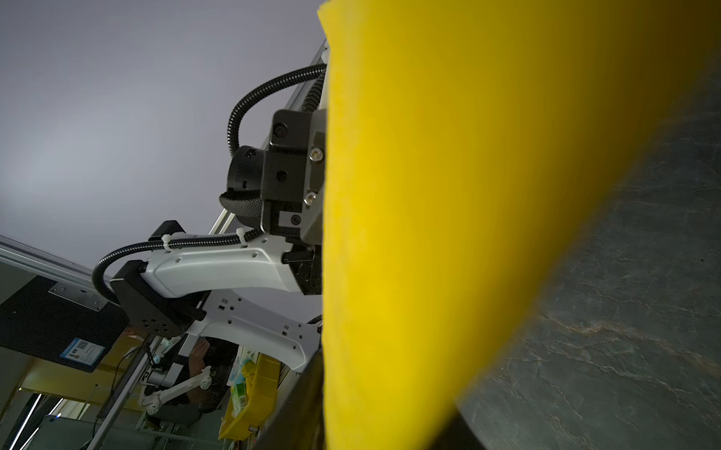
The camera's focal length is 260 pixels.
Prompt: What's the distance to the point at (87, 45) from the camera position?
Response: I'd estimate 52.1 cm.

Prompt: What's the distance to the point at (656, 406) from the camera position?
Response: I'd estimate 22.1 cm.

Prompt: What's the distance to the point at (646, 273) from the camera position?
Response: I'd estimate 26.1 cm.

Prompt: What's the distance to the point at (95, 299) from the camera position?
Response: I'd estimate 71.7 cm.

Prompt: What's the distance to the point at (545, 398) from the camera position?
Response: I'd estimate 28.5 cm.

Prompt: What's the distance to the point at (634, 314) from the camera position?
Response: I'd estimate 25.6 cm.

